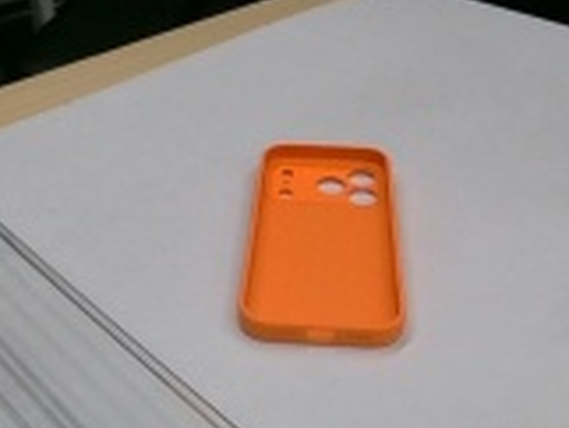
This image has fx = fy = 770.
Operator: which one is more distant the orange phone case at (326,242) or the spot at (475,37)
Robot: The spot at (475,37)
